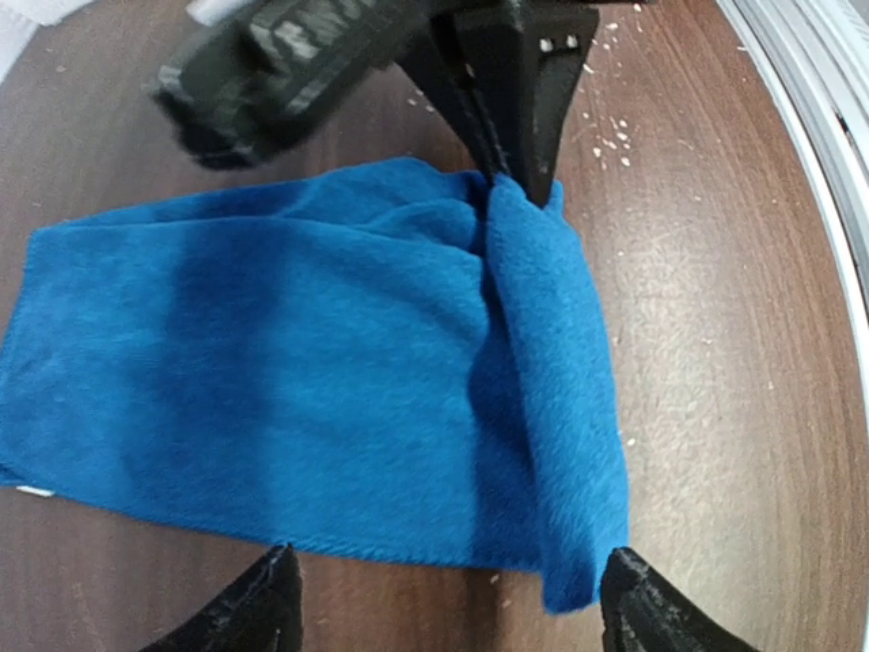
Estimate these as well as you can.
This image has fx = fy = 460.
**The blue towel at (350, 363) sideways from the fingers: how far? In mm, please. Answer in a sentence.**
The lateral move that lines the hand up with the blue towel at (350, 363) is 34 millimeters left.

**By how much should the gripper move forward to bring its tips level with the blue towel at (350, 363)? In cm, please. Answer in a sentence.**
Depth-wise, along the approach, the blue towel at (350, 363) lies in front of the fingers by 7.3 centimeters.

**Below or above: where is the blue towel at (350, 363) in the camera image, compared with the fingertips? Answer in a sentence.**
In the camera image, the blue towel at (350, 363) is above the fingertips.

